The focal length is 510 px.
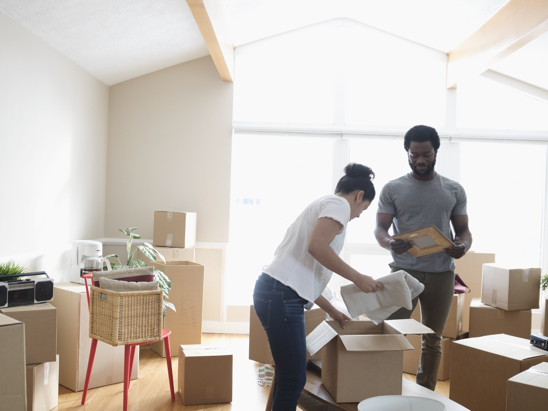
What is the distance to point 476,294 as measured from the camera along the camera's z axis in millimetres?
4433

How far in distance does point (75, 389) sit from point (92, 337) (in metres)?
0.53

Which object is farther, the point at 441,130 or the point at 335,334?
the point at 441,130

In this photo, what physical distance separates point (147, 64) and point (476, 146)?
3.28 m

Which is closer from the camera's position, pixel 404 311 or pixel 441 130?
pixel 404 311

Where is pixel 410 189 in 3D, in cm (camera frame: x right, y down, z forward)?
(72, -9, 274)

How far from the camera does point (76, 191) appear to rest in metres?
4.26

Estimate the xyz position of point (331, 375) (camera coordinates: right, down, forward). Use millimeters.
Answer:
(240, 708, 2142)

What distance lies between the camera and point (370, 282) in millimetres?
2063

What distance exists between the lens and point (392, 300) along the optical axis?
2.13 m

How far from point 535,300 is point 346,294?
215 centimetres

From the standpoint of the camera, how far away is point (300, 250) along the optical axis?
2057 millimetres

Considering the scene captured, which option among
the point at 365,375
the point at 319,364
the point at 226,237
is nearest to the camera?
the point at 365,375

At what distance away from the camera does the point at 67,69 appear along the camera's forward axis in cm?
402

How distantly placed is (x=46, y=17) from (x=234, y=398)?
2.72 metres

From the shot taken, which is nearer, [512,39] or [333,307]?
[333,307]

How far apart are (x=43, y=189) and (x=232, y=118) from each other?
1.98 m

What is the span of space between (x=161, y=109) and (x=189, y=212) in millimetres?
1084

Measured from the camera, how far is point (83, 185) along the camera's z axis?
4426 millimetres

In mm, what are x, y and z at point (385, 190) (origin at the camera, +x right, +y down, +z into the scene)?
(612, -81, 2833)

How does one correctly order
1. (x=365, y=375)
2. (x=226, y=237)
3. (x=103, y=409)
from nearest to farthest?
(x=365, y=375) < (x=103, y=409) < (x=226, y=237)

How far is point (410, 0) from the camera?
13.9 feet

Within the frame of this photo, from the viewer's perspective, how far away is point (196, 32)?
4.32 metres
